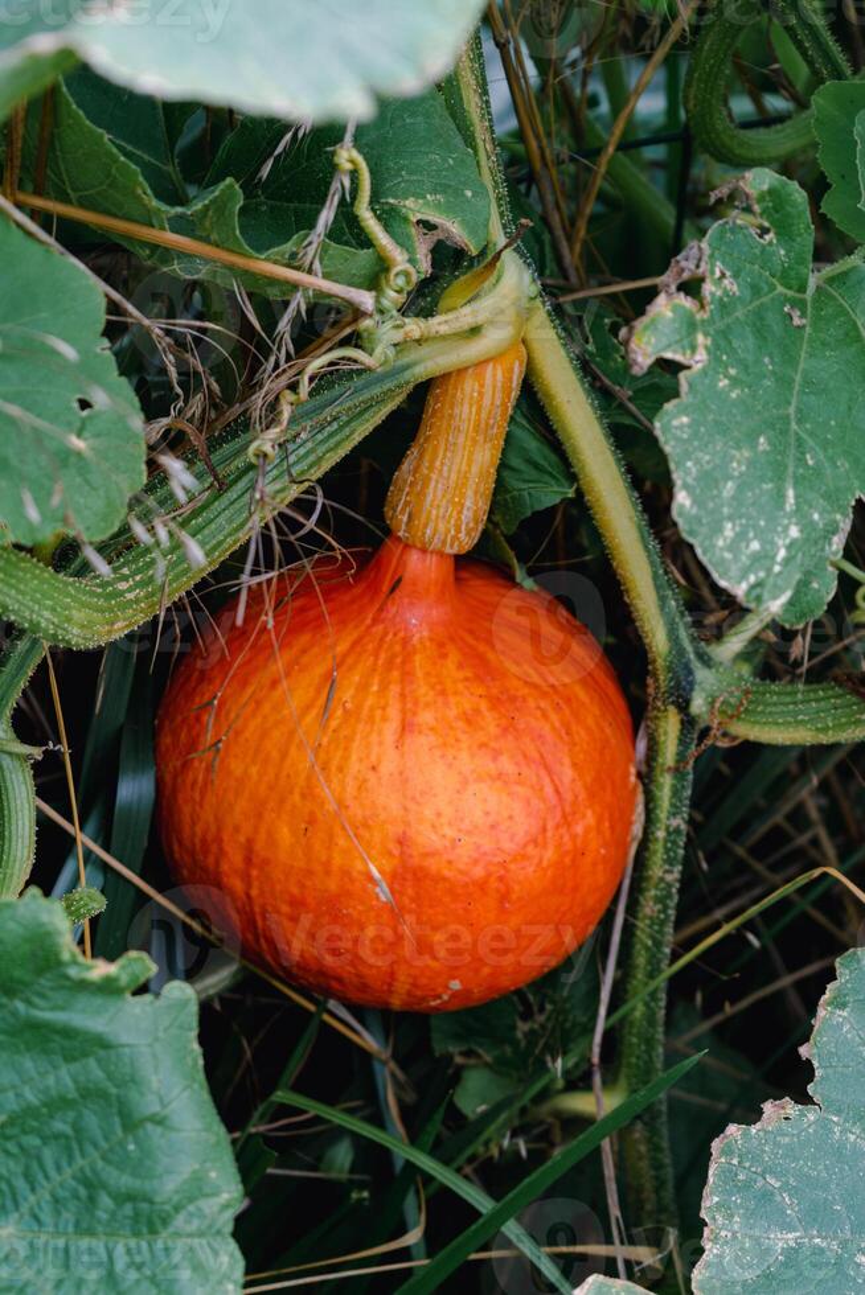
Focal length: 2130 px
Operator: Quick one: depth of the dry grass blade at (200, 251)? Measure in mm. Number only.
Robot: 654
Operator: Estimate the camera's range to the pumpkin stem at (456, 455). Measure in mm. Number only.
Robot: 747
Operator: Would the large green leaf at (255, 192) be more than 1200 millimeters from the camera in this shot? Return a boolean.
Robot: false
